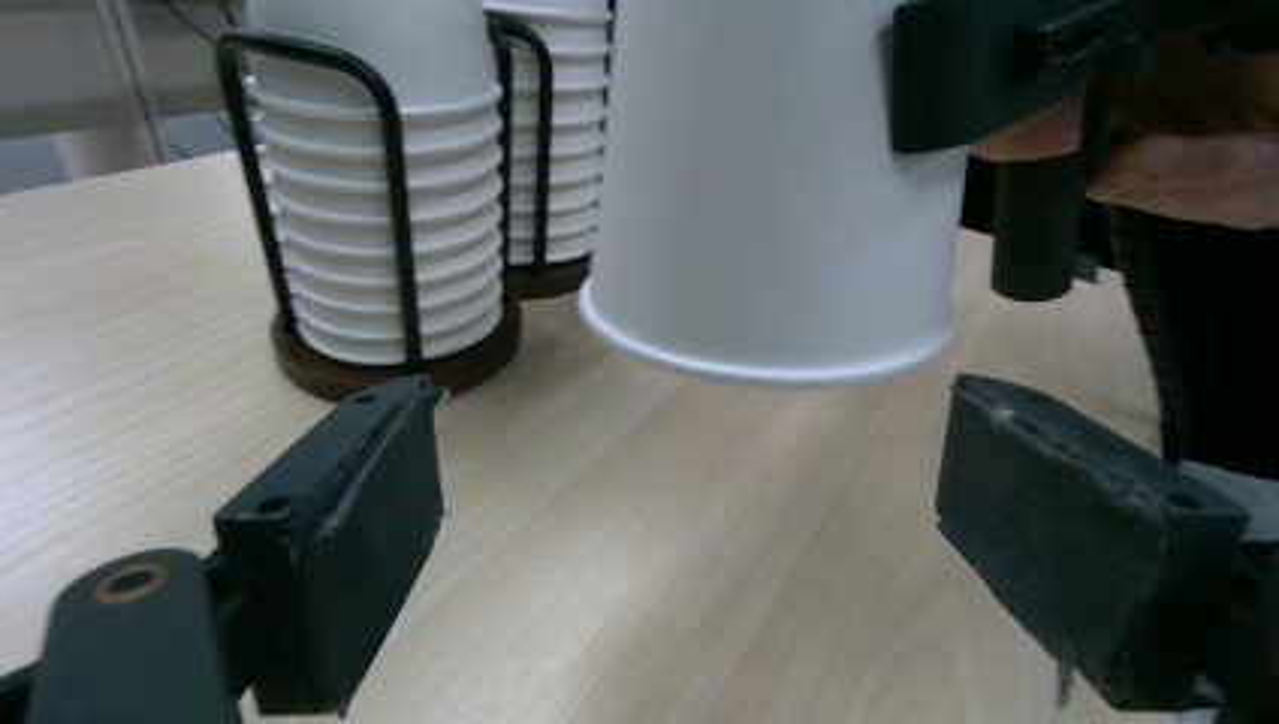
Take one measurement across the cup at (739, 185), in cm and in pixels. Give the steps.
Actual size ≈ 6.8 cm
Edge pixels: (605, 175), (957, 202)
Size in the image = √((957 − 605)² + (202 − 175)²) = 353 px
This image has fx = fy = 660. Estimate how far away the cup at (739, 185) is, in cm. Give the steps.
Distance from the camera = focal length × actual size ÷ size in the image = 660 × 6.8 ÷ 353 = 12.7 cm
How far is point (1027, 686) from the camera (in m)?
0.187
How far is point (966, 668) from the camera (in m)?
0.190
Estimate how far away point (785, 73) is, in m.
0.105
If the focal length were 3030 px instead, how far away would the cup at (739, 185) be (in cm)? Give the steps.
Distance from the camera = focal length × actual size ÷ size in the image = 3030 × 6.8 ÷ 353 = 58.4 cm
